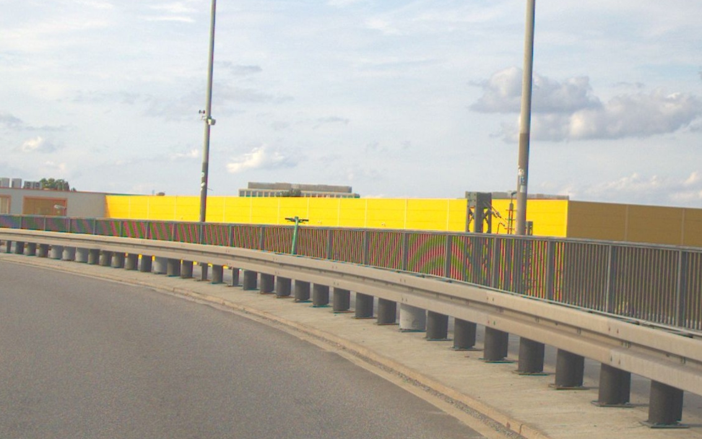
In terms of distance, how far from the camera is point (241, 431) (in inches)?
546

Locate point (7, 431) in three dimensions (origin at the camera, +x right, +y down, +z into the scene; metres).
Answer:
(-2.23, 1.37, 13.71)

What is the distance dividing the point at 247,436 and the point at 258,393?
3122 mm

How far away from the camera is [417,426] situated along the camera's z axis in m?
14.4

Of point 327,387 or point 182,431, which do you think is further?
point 327,387

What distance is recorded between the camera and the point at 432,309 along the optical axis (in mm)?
22617

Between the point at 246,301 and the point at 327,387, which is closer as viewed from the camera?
the point at 327,387

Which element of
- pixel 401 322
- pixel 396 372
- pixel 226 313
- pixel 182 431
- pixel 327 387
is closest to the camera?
pixel 182 431

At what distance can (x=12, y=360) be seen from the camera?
19.5 metres

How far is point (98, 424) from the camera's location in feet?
47.1

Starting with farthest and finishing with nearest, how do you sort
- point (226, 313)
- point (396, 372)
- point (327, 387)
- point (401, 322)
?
1. point (226, 313)
2. point (401, 322)
3. point (396, 372)
4. point (327, 387)

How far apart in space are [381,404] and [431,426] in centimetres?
164

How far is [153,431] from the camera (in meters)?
13.8

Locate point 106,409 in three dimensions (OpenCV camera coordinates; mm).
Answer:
(-1761, 1360, 15240)

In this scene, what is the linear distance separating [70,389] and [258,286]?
17041 millimetres

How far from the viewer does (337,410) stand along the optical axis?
50.6 ft

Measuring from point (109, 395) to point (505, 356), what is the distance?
404 cm

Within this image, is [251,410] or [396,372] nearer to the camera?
[251,410]

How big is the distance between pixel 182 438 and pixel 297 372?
535cm

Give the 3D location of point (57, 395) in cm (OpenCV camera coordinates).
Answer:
(-226, 135, 1625)

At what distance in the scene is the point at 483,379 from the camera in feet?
57.0

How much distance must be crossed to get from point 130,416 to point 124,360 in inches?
200

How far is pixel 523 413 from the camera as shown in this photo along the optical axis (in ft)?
48.1
